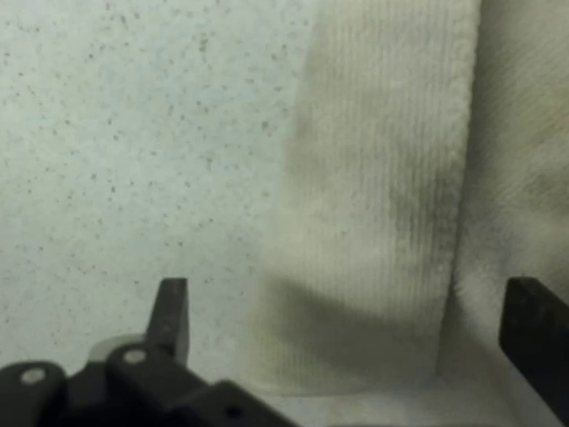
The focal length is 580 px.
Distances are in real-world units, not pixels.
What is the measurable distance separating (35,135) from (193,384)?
17.3 cm

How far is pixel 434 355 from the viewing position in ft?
0.695

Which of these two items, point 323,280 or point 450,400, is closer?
point 323,280

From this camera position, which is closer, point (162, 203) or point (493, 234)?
point (493, 234)

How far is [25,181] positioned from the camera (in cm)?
25.2

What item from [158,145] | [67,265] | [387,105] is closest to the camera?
[387,105]

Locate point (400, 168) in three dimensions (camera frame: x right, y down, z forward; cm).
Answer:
(3.3, -1.3, 17.5)

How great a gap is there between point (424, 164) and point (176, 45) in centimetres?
9.2

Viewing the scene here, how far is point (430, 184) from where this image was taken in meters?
0.174

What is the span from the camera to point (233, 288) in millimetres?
236

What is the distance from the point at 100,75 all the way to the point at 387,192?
11.5cm

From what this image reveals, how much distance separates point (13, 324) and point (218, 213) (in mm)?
156

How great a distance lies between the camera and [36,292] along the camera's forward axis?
0.284 metres

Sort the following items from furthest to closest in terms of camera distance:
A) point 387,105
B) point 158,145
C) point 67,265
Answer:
point 67,265, point 158,145, point 387,105

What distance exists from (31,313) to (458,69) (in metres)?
0.239

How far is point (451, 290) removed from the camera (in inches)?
7.92

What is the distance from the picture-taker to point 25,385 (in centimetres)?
10.0

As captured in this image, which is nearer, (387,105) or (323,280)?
(387,105)

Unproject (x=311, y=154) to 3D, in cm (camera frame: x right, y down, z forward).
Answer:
(0.8, -1.8, 18.4)

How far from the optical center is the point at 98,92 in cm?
21.7

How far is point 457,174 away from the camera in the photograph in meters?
0.173

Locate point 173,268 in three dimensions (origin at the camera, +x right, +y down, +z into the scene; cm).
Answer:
(-4.7, 2.3, 24.3)

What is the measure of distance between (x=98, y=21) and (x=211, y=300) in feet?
0.387
